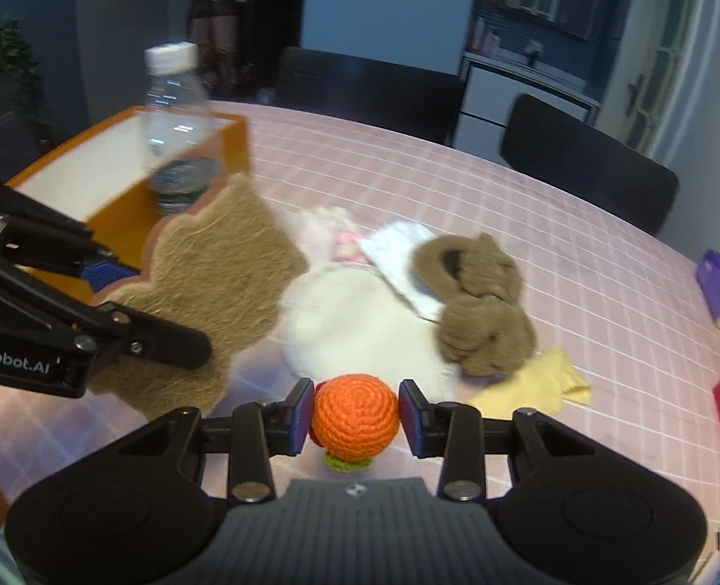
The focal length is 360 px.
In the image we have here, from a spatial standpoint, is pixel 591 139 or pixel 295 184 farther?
pixel 591 139

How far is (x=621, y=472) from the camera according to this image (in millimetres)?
49

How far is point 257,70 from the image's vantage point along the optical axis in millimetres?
2493

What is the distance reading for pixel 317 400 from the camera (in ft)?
0.44

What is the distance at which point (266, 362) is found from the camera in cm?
27.0

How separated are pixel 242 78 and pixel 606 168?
2.79m

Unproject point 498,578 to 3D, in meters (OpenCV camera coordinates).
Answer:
(0.018, 0.037, 0.033)

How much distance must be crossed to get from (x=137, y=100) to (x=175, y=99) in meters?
2.45

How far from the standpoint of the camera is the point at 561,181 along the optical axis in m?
0.60

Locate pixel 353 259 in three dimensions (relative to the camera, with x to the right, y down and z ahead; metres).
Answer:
(-0.007, -0.032, 0.340)

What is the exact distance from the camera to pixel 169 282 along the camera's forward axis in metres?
0.14

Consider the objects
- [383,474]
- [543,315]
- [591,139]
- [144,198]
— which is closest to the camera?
[383,474]

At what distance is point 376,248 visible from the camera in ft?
1.09

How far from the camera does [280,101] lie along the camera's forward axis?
0.70m

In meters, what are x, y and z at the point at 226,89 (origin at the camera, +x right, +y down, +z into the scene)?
(-1.059, -1.613, 2.389)

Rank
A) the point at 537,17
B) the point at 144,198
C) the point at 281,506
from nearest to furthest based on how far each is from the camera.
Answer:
the point at 281,506 < the point at 144,198 < the point at 537,17

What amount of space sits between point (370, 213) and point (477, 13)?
1951 millimetres

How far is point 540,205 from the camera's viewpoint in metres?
0.50

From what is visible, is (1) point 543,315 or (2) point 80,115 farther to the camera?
(2) point 80,115

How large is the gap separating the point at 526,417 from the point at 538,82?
1.92m

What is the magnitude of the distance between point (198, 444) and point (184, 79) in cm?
23.8

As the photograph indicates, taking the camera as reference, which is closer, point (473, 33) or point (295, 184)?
point (295, 184)

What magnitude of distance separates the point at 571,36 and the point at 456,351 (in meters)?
2.27
